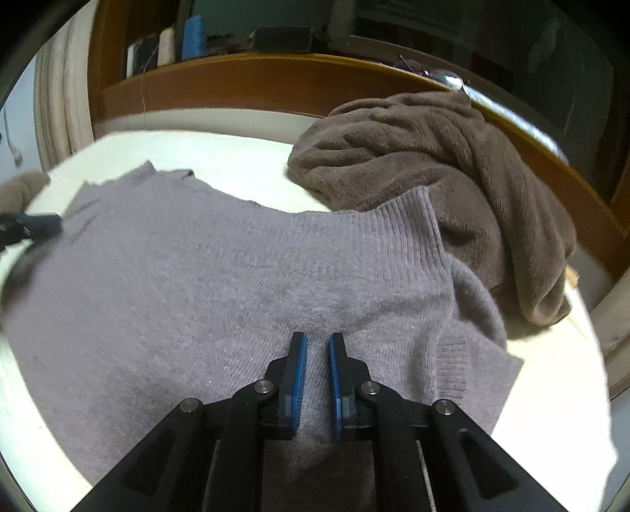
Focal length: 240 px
Question: I need to know if the spot at 387,419 is closer than 100 mm to the camera. Write 1 for yes and 0 for no.
Answer: 1

Question: Camera distance of the spot at 299,174? A rough figure will do.
Answer: 256 mm

Question: which one is more distant the spot at 367,172 or the spot at 204,337
Answer: The spot at 367,172

Question: Compute the depth of the spot at 282,397 in camera coordinates. A rough figure will do.
Answer: 75 mm

Question: Measure how far the spot at 387,419 and the spot at 260,307 are from each other. A rough figure will do.
Answer: 88 mm

Question: I want to know how far the spot at 167,269 is from the camera. A rough figure will do.
Answer: 137 mm

